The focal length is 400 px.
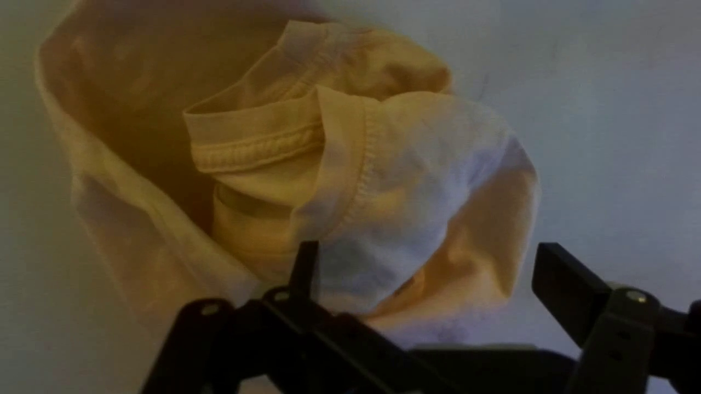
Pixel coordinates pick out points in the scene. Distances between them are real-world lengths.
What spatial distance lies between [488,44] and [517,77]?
24mm

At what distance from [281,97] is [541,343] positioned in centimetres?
23.5

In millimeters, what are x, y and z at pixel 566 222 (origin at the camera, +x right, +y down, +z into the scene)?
(131, 14, 245)

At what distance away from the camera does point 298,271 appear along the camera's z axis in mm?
131

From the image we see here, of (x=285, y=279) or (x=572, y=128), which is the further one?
(x=572, y=128)

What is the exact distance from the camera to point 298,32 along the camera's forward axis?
0.612 ft

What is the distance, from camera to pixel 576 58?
212mm

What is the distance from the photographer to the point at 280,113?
172mm

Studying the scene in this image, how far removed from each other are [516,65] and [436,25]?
0.048m

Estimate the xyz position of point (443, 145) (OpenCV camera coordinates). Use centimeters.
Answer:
(3.7, -2.1, 16.1)

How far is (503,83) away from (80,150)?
209 millimetres

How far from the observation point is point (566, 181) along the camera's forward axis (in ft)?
0.773

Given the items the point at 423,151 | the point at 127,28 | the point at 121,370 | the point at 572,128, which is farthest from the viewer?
the point at 121,370

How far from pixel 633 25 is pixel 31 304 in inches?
14.75

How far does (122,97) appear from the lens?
0.204m

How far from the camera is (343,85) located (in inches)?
7.68

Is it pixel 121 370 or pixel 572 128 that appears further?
pixel 121 370

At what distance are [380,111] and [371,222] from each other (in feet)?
0.146

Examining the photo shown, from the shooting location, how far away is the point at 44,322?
249 millimetres

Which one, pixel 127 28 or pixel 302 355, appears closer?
pixel 302 355

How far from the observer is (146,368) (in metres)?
0.263

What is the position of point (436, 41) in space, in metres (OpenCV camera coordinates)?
(0.043, -0.081, 0.205)

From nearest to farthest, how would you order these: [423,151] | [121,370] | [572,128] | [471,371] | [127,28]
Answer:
[471,371] → [423,151] → [127,28] → [572,128] → [121,370]
